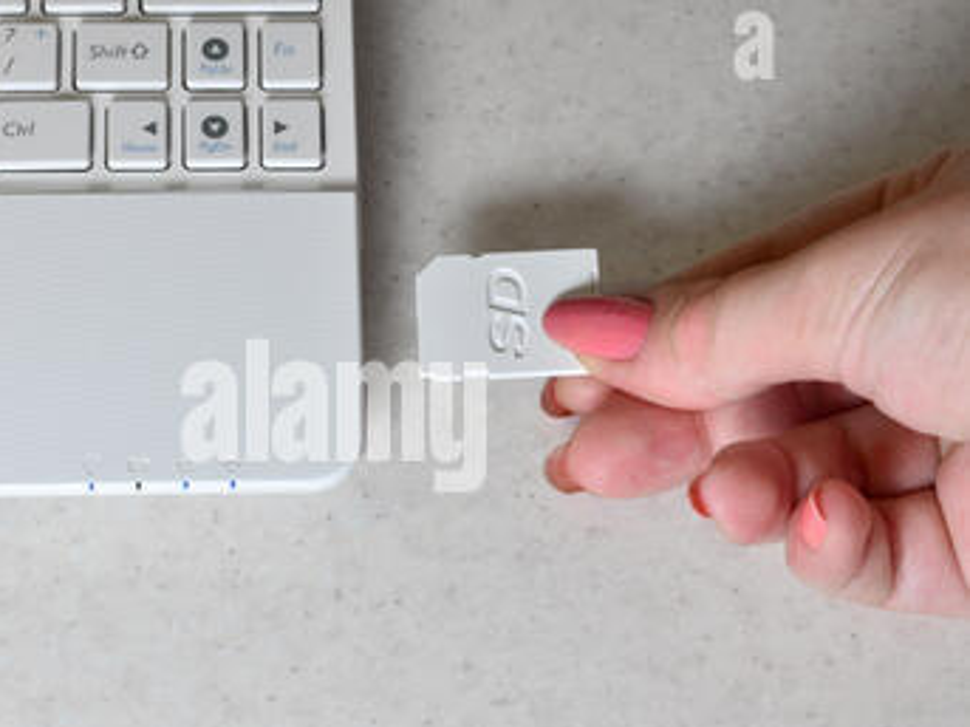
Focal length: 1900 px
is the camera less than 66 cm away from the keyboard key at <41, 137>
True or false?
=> True.
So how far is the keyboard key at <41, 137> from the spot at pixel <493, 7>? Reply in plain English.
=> It comes to 10 cm.
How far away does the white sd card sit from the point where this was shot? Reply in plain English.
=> Depth: 35 cm.
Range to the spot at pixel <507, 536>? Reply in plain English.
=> Roughly 36 cm.
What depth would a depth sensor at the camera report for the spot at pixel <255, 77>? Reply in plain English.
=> That's 35 cm.
